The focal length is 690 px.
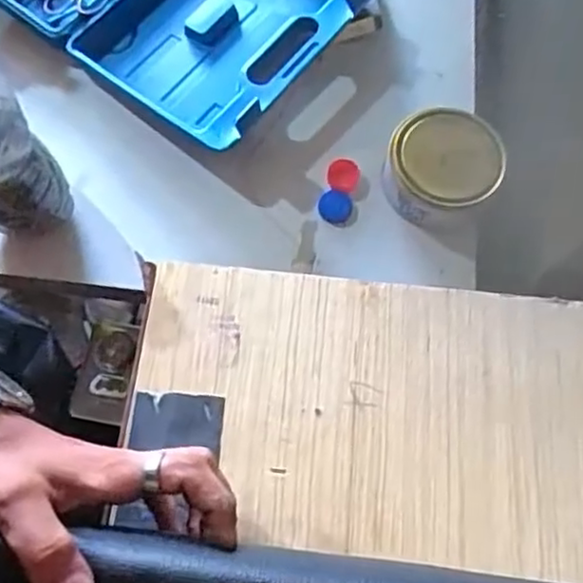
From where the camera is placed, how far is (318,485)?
469 millimetres

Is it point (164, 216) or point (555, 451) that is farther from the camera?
point (164, 216)

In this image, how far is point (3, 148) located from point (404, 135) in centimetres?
33.7

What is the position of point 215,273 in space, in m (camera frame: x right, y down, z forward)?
(-0.057, -0.015, 0.513)

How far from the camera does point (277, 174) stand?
650 mm

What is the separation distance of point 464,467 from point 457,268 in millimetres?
207

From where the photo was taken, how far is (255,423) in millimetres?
477

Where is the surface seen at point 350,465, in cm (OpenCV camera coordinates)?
(4.0, 11.5, 47.5)

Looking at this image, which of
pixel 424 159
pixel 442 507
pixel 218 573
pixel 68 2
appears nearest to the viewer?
pixel 218 573

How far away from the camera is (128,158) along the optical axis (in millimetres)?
652

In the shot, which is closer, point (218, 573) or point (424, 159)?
point (218, 573)

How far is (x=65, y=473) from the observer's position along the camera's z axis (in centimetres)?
35.2

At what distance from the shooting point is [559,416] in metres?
0.477

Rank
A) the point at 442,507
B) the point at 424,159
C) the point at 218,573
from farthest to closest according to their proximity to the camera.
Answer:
the point at 424,159 > the point at 442,507 > the point at 218,573

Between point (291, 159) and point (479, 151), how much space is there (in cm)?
17.4

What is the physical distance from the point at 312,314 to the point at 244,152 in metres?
0.228

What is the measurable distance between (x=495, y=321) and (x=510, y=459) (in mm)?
94

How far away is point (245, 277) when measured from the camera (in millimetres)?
514

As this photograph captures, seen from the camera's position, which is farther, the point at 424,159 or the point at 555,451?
the point at 424,159

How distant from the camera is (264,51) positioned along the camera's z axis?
63.4cm

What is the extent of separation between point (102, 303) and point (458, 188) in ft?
2.925

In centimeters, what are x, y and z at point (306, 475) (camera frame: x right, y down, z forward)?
(1.0, 12.1, 47.0)

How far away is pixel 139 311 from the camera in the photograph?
134.6 cm
